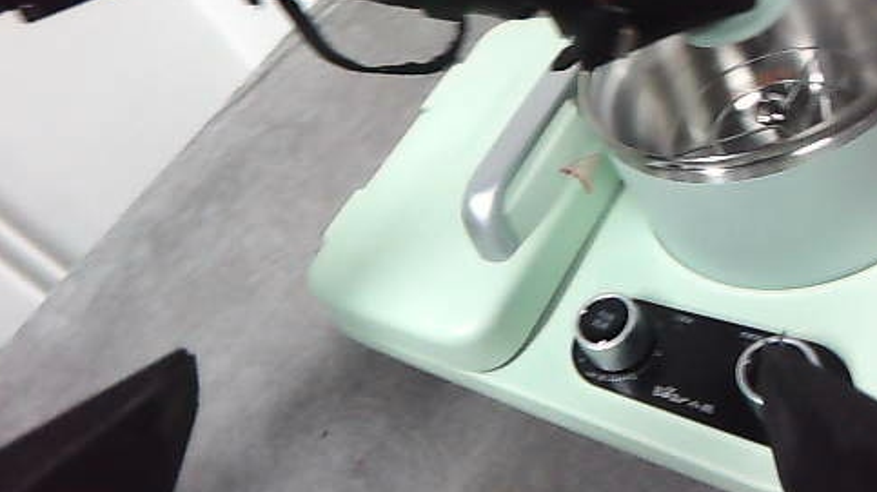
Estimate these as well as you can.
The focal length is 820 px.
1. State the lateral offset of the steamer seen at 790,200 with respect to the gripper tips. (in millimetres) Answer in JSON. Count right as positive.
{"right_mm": 130}
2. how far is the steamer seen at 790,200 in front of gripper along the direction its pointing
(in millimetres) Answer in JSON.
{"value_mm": 210}
